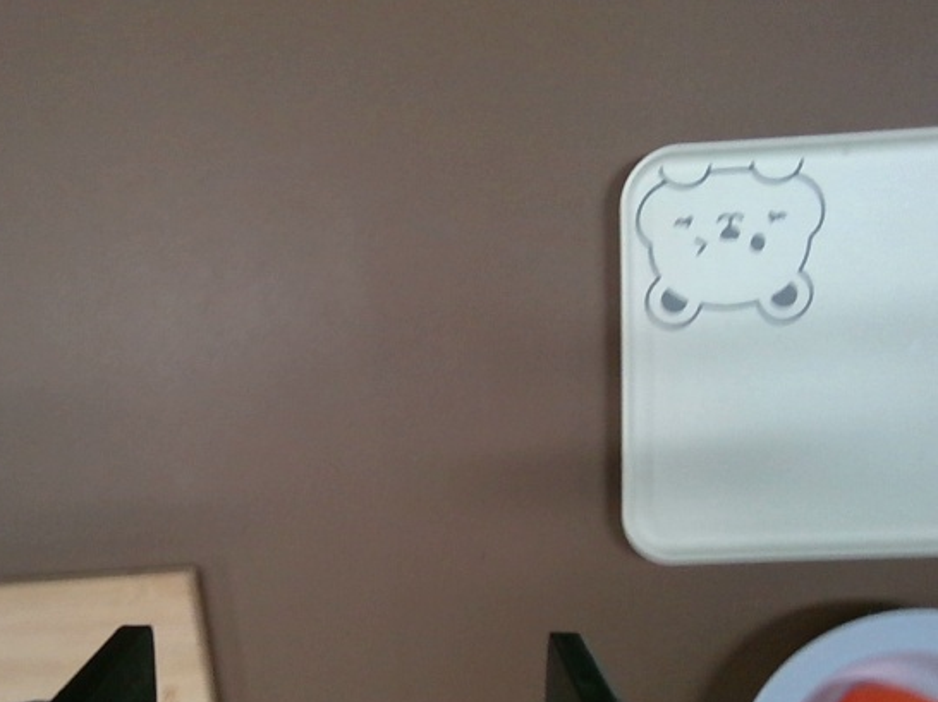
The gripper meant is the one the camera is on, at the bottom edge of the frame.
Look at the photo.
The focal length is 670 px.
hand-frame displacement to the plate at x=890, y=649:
0.332 metres right, 0.111 metres down, 0.255 metres forward
